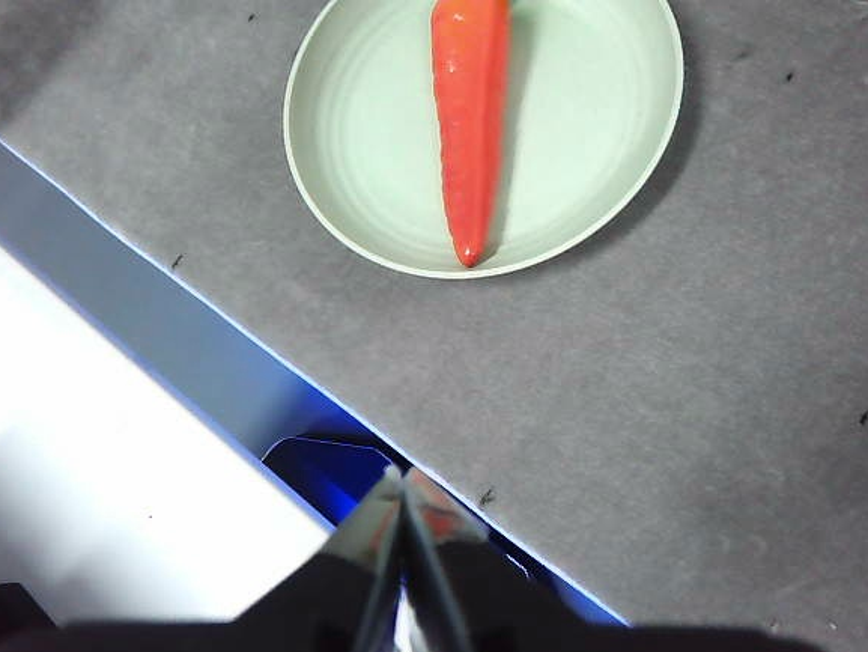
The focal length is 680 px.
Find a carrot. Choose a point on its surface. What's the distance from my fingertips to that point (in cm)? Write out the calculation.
Where the fingertips would meet: pixel (404, 490), depth ≈ 13.4 cm
Carrot: pixel (471, 29), depth ≈ 34.0 cm
Forward = object depth - fingertip depth = 34.0 - 13.4 = 20.6 cm
Right of the fingertips ≈ 3.3 cm
Down from the fingertips ≈ -19.1 cm
Straight-line distance = sqrt(forward^2 + right^2 + down^2) = sqrt(20.6^2 + 3.3^2 + (-19.1)^2) = 28.3 cm
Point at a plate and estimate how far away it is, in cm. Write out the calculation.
Pixel: (594, 91)
Edges: (285, 139), (668, 139)
Apparent span = 668 - 285 = 383 px
Actual span ≈ 19.2 cm
Depth = focal length * actual span / apparent span = 680 * 19.2 / 383 = 34.1 cm
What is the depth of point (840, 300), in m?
0.297
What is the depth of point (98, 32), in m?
0.440
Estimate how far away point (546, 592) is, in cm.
8.9
